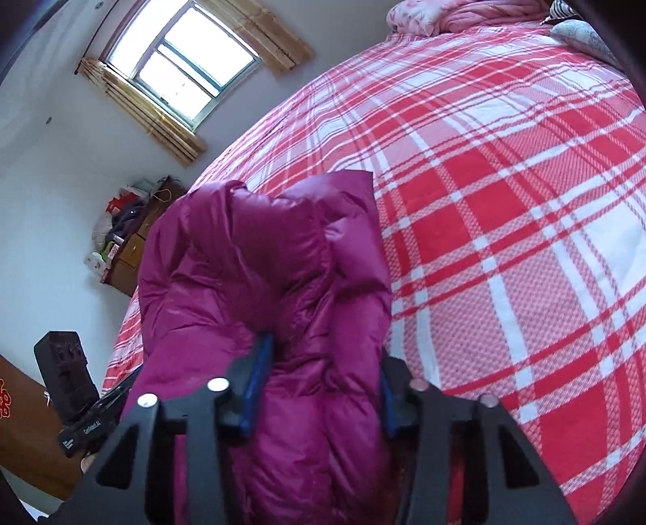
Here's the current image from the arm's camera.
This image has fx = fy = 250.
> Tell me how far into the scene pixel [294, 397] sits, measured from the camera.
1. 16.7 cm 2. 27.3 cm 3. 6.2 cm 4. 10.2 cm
4. 10.2 cm
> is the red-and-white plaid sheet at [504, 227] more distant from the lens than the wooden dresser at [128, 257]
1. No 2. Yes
1. No
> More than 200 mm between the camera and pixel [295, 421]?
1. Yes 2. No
2. No
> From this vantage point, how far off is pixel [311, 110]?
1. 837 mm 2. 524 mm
2. 524 mm
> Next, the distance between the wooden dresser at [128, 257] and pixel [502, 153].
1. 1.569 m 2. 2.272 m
2. 2.272 m
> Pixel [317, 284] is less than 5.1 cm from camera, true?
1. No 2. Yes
1. No
